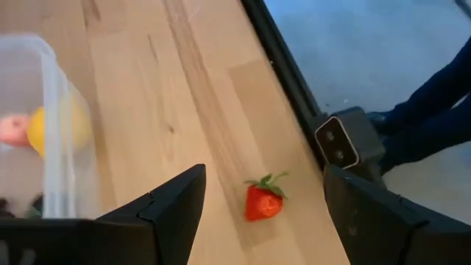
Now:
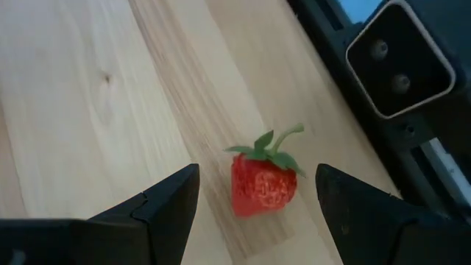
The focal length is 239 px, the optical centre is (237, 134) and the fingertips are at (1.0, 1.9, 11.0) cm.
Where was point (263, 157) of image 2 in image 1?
[266, 187]
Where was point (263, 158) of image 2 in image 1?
[266, 188]
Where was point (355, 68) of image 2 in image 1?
[319, 141]
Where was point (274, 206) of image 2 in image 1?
[270, 216]
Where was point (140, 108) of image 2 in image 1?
[191, 151]
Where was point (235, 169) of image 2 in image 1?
[249, 192]
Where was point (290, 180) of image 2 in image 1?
[279, 201]
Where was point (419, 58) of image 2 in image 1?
[346, 146]
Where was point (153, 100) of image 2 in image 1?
[200, 147]
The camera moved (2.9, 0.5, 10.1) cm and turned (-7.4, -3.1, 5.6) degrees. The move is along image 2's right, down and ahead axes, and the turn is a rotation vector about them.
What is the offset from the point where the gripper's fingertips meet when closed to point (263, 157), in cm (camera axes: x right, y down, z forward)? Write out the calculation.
In image 1: (266, 187)
Lens distortion: small
Without the rotation = (266, 187) rotated by (7.4, 3.1, -5.6) degrees = (282, 152)
Shift in x = 282 - 263 = 19 px
Pixels from centre = 282 - 237 = 45 px
Depth = (focal length · move right - pixels from centre · move ahead) / shift = (239 · 2.9 - 45 · 10.1) / 19 = (693.1 - 454.5) / 19 = 238.6 / 19 = 12.6 cm
Right of the camera = (x - centre x) · depth / focal length = (263 - 237) · 12.6 / 239 = 1.4 cm
Down from the camera = (y - centre y) · depth / focal length = (157 - 134) · 12.6 / 239 = 1.2 cm
Offset = (right, down, depth) - fingertips = (1.4, 1.2, 12.6) - (1.0, 1.9, 11.0) = (0.4, -0.7, 1.6) cm
Between the fingers? no
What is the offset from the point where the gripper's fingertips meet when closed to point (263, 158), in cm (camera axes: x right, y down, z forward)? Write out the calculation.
In image 1: (266, 188)
Lens distortion: small
Without the rotation = (266, 188) rotated by (7.4, 3.1, -5.6) degrees = (282, 153)
Shift in x = 282 - 263 = 19 px
Pixels from centre = 282 - 237 = 45 px
Depth = (focal length · move right - pixels from centre · move ahead) / shift = (239 · 2.9 - 45 · 10.1) / 19 = (693.1 - 454.5) / 19 = 238.6 / 19 = 12.6 cm
Right of the camera = (x - centre x) · depth / focal length = (263 - 237) · 12.6 / 239 = 1.4 cm
Down from the camera = (y - centre y) · depth / focal length = (158 - 134) · 12.6 / 239 = 1.3 cm
Offset = (right, down, depth) - fingertips = (1.4, 1.3, 12.6) - (1.0, 1.9, 11.0) = (0.4, -0.6, 1.6) cm
Between the fingers? no
